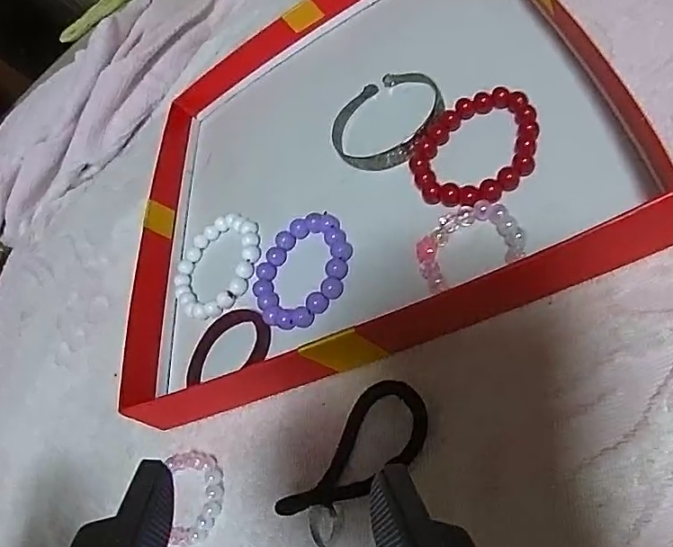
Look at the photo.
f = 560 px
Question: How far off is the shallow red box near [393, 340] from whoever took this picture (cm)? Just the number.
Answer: 20.8

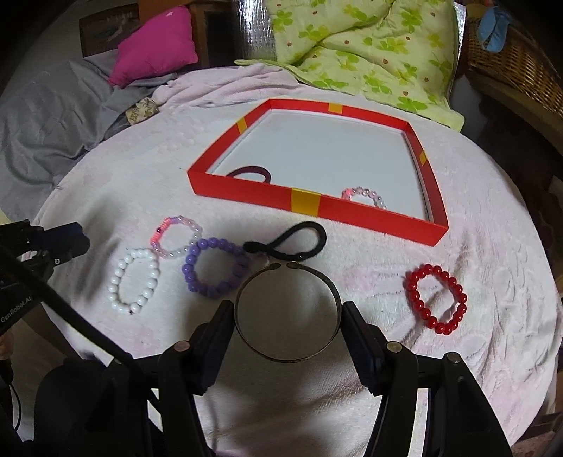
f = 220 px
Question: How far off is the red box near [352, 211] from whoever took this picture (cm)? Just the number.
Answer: 17.9

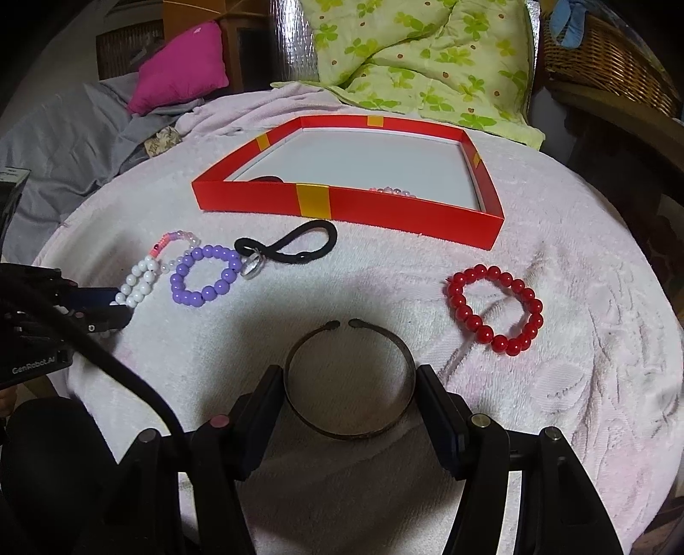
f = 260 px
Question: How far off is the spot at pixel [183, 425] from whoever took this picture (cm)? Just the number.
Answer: 10.6

